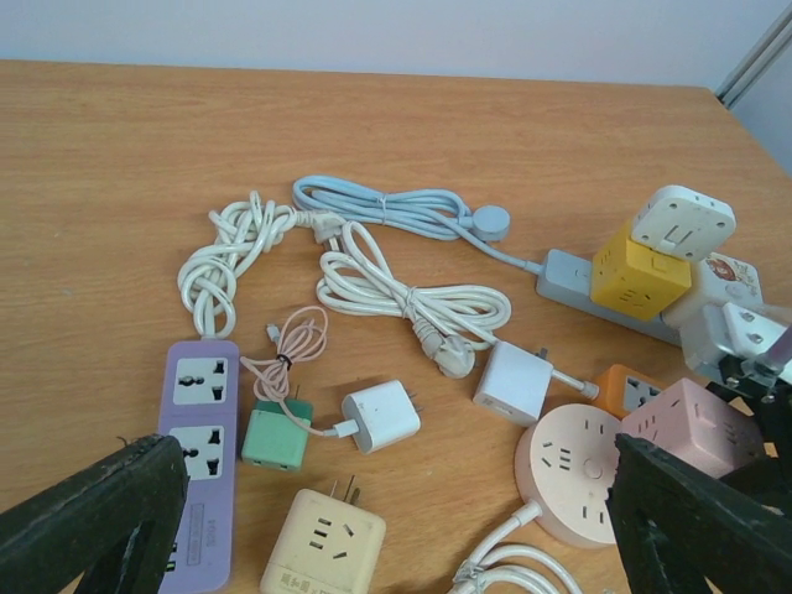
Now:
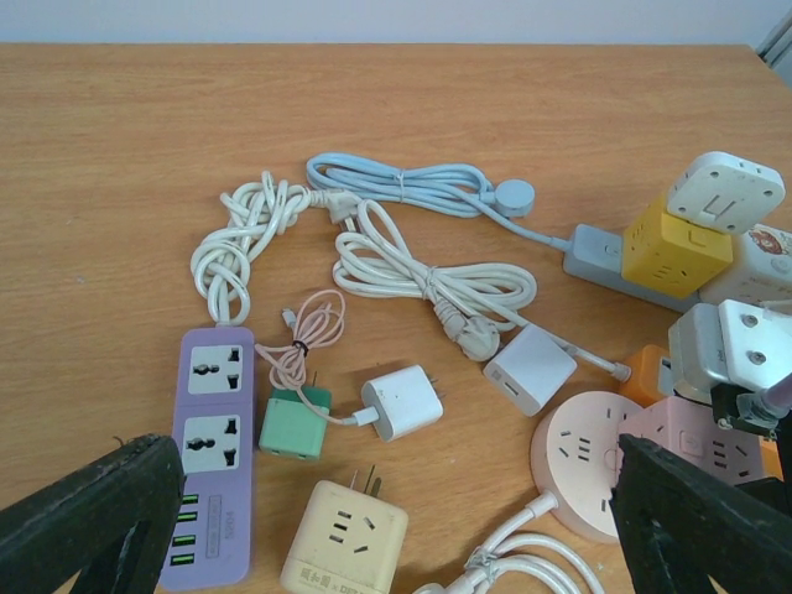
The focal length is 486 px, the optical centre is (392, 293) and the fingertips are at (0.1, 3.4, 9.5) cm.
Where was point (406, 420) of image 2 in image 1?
[385, 432]
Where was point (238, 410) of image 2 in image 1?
[222, 420]
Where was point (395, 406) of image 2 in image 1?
[374, 419]
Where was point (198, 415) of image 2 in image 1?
[183, 425]
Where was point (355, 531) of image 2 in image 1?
[335, 538]
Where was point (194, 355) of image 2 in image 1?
[180, 367]
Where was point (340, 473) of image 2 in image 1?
[319, 484]
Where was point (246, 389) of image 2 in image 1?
[231, 400]
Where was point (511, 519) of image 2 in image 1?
[498, 528]
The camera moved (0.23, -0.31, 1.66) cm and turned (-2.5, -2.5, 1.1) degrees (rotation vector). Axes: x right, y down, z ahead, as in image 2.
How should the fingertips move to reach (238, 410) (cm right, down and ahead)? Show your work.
Same point in image 1: (222, 420)
Lens distortion: small
Without the rotation = (222, 420) rotated by (2.5, 2.5, -1.1) degrees = (249, 399)
Parallax in x = 249 − 238 = 11 px
Pixels from centre = 249 − 392 = -143 px
Depth = (focal length × move right − pixels from centre × move ahead) / parallax = (486 × 0.23 − (-143) × 1.66) / 11 = (111.78 − (-237.38)) / 11 = 349.16 / 11 = 31.7 cm
Right of the camera = (x − centre x) × depth / focal length = (238 − 392) × 31.7 / 486 = -10.0 cm
Down from the camera = (y − centre y) × depth / focal length = (410 − 293) × 31.7 / 486 = 7.6 cm
Offset = (right, down, depth) − fingertips = (-10.0, 7.6, 31.7) − (0.1, 3.4, 9.5) = (-10.1, 4.2, 22.2) cm
If I closed now, would that point be between the fingertips? no
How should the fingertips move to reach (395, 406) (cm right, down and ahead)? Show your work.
Same point in image 1: (374, 419)
Lens distortion: small
Without the rotation = (374, 419) rotated by (2.5, 2.5, -1.1) degrees = (397, 397)
Parallax in y = 397 − 406 = -9 px, too small to triangulate
Depth by eye ≈ 32.7 cm
Right of the camera = (x − centre x) × depth / focal length = (395 − 392) × 32.7 / 486 = 0.2 cm
Down from the camera = (y − centre y) × depth / focal length = (406 − 293) × 32.7 / 486 = 7.6 cm
Offset = (right, down, depth) − fingertips = (0.2, 7.6, 32.7) − (0.1, 3.4, 9.5) = (0.1, 4.2, 23.2) cm
If I closed now, would that point be between the fingertips? no
